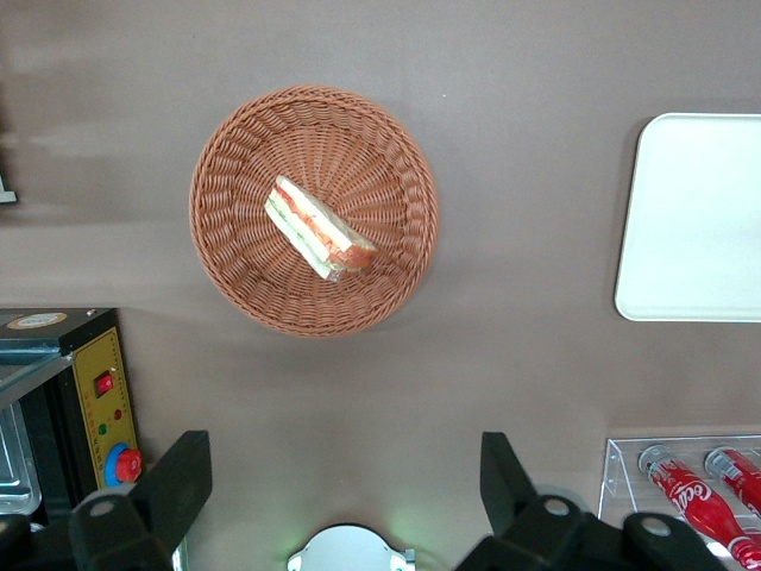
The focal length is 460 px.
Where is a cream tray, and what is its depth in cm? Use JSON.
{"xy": [696, 214], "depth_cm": 58.9}
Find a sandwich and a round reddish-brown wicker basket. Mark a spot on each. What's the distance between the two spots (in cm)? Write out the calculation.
Sandwich: pixel (315, 226), depth ≈ 50.1 cm
Round reddish-brown wicker basket: pixel (238, 274), depth ≈ 58.5 cm
Offset across the image ≈ 12.1 cm
Depth offset = 58.5 − 50.1 = 8.4 cm
Distance = √(offset across the image² + depth offset²) = √(12.1² + 8.4²) = 14.7 cm
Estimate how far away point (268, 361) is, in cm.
64.4
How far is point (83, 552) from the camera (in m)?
0.091
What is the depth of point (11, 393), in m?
0.442
